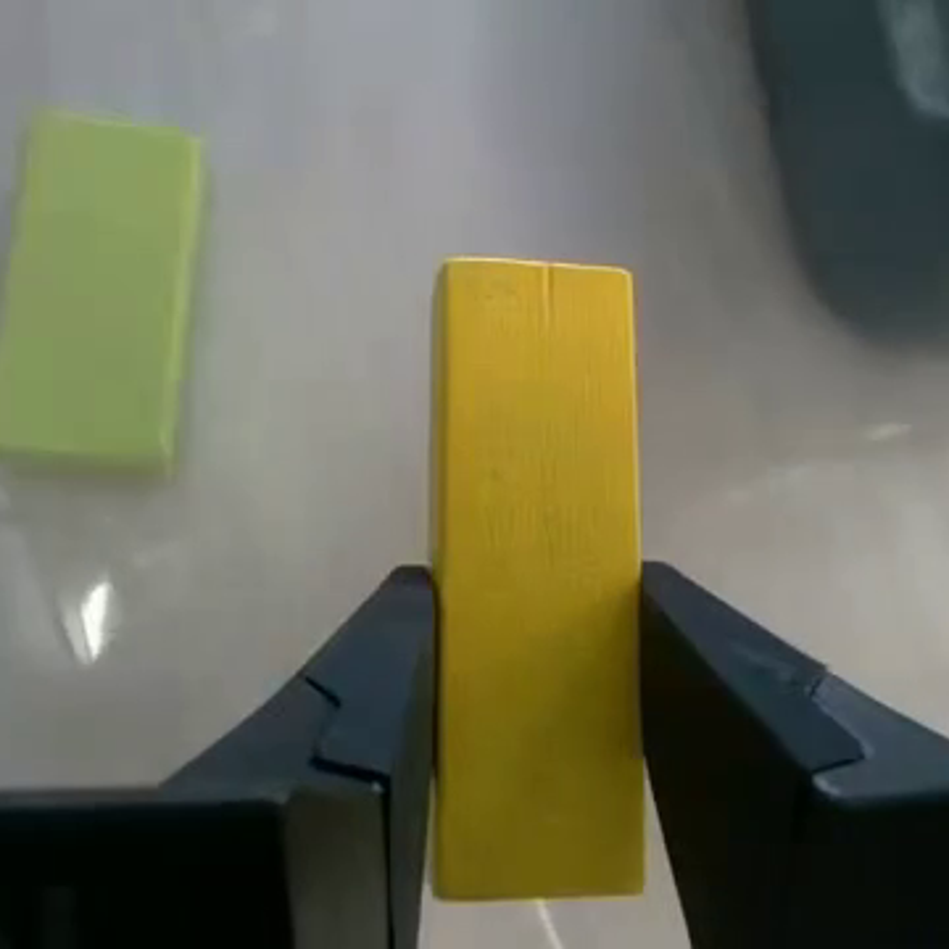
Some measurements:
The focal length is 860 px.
**Estimate the actual length of the pale lime bar. Roughly is fine.**
0.06 m

**Planning a pinch grasp: is the yellow block at 536,407 narrower than the 0.013 m finger gap? True or false?**
false

**Do you know how wide the pale lime bar is? Roughly is fine.**
0.03 m

**What is the longest measurement of the yellow block at 536,407? Roughly is fine.**
0.07 m

